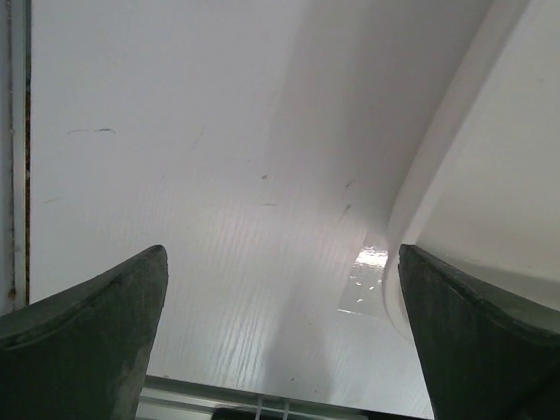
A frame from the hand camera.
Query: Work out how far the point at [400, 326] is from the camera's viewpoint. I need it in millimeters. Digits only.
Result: 239
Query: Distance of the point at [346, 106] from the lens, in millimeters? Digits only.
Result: 259
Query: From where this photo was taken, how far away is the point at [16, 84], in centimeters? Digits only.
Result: 25.8
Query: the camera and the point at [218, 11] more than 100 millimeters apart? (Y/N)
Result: Y.
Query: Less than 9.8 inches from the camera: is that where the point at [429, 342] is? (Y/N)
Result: Y.
